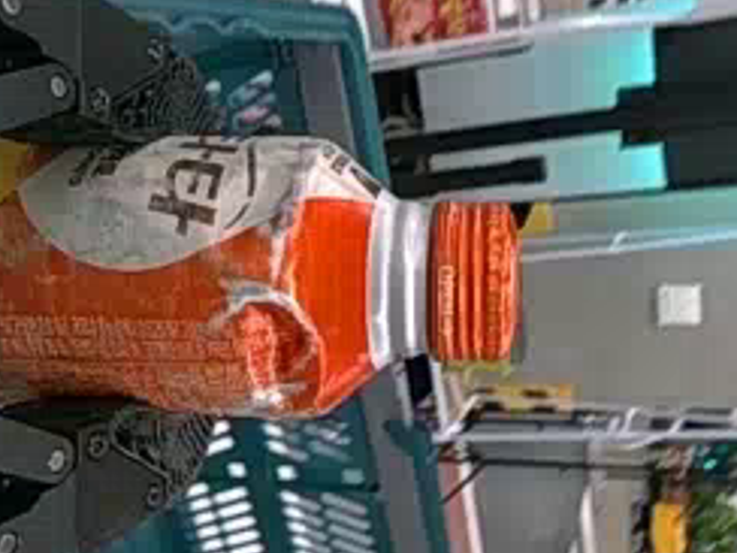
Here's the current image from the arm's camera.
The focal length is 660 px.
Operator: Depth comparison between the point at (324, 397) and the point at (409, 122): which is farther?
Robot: The point at (409, 122).
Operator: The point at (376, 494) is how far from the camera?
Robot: 45.9 centimetres.
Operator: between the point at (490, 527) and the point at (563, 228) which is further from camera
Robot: The point at (490, 527).
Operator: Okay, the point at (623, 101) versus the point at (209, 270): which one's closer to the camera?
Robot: The point at (209, 270).
